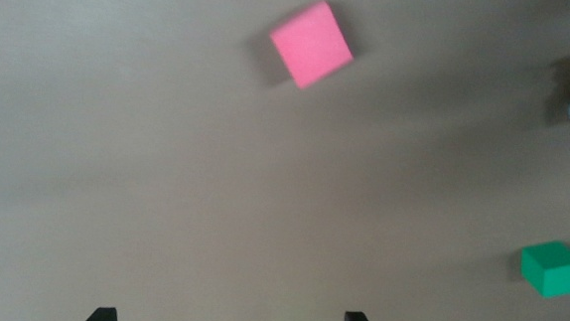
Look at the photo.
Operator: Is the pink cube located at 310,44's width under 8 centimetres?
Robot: Yes.
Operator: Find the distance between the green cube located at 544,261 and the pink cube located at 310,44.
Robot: It comes to 43.5 centimetres.
